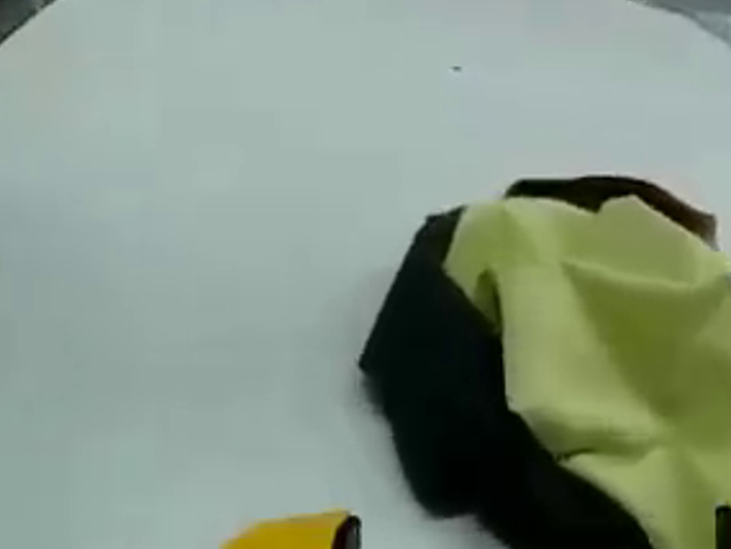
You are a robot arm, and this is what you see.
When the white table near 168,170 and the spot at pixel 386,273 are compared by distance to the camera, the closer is the spot at pixel 386,273.
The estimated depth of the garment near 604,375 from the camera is 0.168 m.
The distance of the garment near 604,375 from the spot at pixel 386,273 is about 0.125 m.
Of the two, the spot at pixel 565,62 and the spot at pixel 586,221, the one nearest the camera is the spot at pixel 586,221.
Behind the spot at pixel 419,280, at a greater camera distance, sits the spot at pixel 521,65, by 0.288 m.
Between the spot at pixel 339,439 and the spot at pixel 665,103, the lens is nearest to the spot at pixel 339,439.
